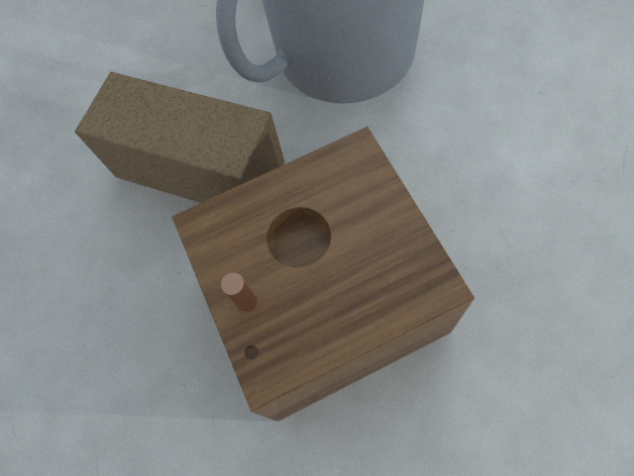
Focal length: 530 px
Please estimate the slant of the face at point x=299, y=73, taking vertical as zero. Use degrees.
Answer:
2
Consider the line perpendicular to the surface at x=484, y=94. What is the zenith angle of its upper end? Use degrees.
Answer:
0
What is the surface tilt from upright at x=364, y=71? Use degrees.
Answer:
2
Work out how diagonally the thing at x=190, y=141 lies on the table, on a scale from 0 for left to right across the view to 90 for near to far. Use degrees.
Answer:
20
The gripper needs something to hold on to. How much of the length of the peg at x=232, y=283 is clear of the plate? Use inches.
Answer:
1
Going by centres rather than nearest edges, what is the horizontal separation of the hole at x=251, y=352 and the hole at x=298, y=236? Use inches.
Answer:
2
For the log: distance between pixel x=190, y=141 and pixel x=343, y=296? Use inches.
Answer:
5
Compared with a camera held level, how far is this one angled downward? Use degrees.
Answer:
68
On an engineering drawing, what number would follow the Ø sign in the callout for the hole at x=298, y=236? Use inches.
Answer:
1
